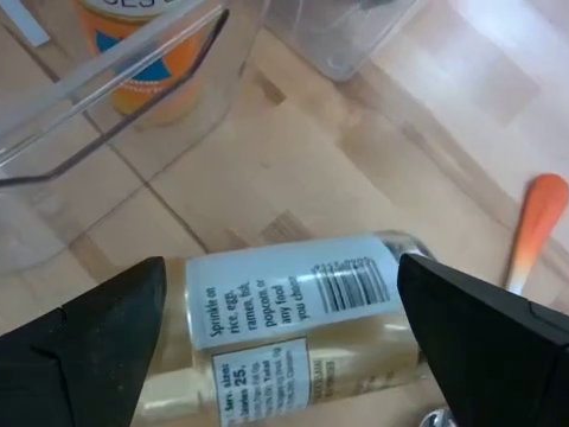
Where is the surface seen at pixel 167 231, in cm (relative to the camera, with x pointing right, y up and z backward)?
(-5.4, -0.9, -17.7)

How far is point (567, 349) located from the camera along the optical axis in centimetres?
6.5

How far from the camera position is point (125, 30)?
0.12 metres

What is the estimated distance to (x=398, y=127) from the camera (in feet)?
0.73

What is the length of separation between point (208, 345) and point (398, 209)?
13.2 centimetres

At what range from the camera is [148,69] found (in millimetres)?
144

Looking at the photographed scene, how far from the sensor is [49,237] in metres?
0.16

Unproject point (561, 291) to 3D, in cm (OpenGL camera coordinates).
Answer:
(14.6, -4.1, -21.6)

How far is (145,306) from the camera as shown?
88 mm

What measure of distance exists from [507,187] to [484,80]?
0.228ft

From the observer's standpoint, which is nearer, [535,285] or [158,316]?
[158,316]

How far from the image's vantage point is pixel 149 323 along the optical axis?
9.2cm

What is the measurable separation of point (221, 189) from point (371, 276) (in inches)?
3.51

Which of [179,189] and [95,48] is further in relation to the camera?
[179,189]

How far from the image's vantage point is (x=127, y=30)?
123mm

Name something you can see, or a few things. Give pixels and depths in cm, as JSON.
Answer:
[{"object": "orange-tipped utensil", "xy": [534, 225], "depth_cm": 22.1}]

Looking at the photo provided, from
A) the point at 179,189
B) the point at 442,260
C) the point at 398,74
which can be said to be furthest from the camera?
the point at 398,74

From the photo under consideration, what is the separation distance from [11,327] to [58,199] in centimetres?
5.7
